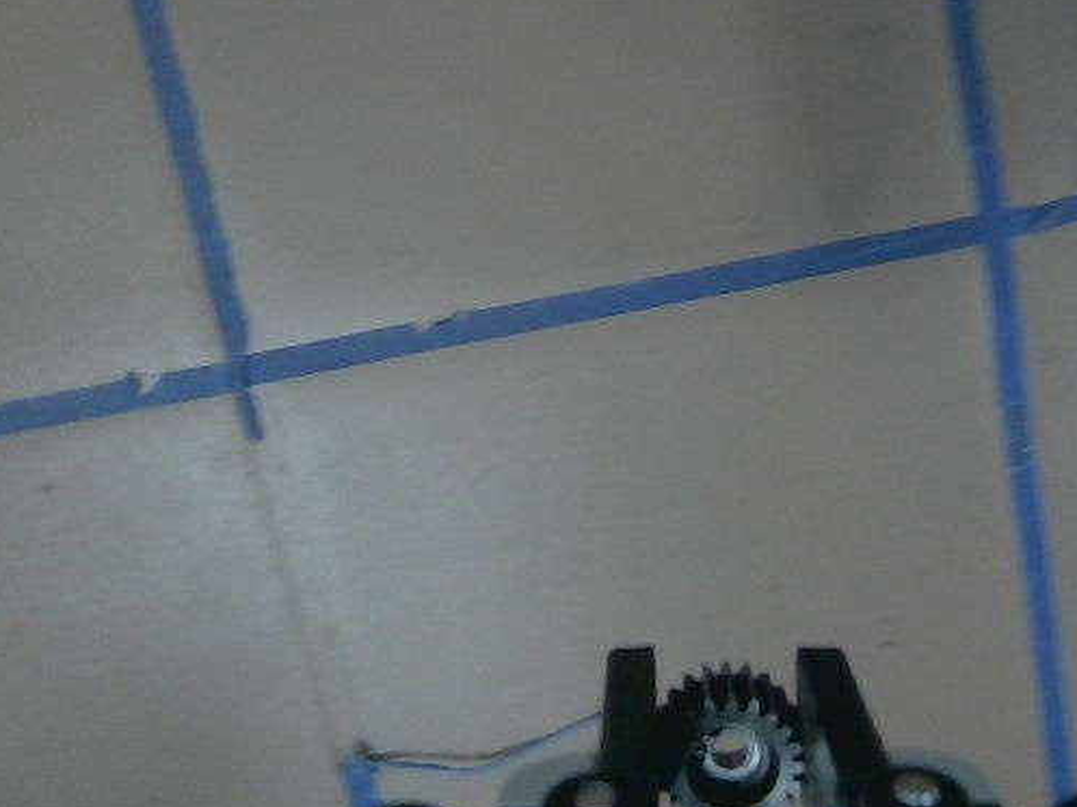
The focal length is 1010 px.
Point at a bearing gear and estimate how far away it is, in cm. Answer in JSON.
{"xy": [740, 773], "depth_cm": 15.2}
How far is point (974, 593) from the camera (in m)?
0.36
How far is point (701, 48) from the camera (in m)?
0.32
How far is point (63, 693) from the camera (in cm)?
33.3
